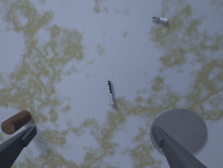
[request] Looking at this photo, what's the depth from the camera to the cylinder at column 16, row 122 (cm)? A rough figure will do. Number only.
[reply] 21
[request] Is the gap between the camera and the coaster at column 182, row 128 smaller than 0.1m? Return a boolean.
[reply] False
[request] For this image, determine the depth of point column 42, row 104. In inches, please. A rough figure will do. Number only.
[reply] 9
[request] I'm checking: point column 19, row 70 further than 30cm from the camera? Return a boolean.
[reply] False
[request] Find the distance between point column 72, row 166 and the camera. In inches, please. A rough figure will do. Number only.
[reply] 10
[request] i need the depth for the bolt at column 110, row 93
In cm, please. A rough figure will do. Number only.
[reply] 22
